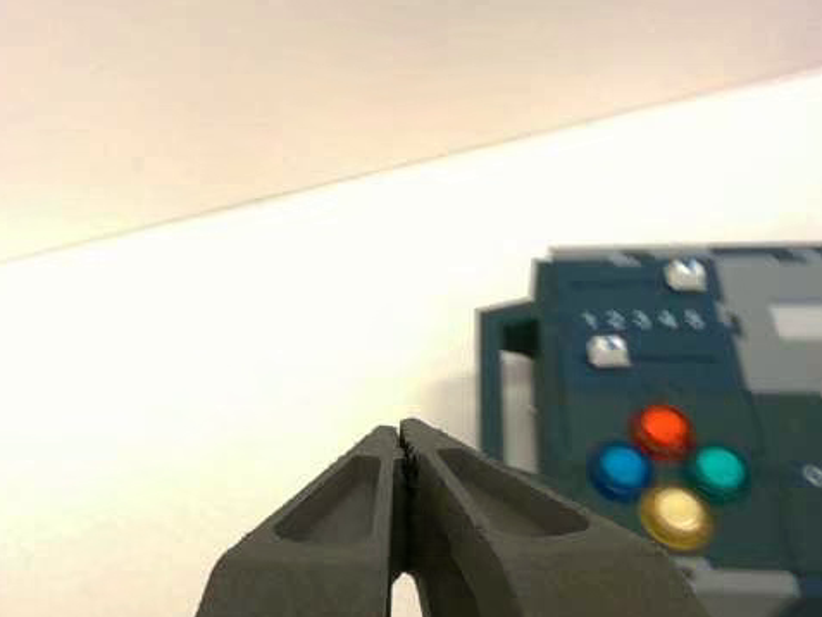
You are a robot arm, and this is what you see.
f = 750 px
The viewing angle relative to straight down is 37 deg.
